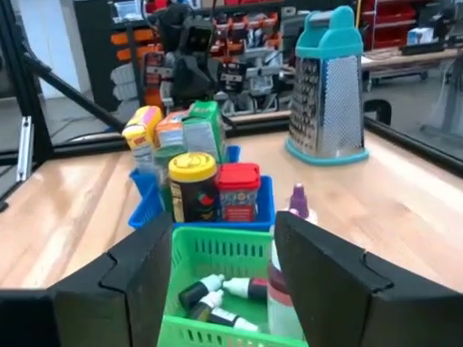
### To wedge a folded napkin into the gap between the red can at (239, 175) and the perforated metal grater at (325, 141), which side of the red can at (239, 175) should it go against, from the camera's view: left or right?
Right.

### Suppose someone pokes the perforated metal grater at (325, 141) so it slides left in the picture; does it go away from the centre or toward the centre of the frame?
Toward the centre.

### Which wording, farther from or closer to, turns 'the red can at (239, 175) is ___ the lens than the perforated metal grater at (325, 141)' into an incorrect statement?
Farther from.

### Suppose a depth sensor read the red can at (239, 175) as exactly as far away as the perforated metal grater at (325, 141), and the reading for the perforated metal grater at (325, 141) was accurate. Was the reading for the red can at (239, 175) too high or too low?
Too high.

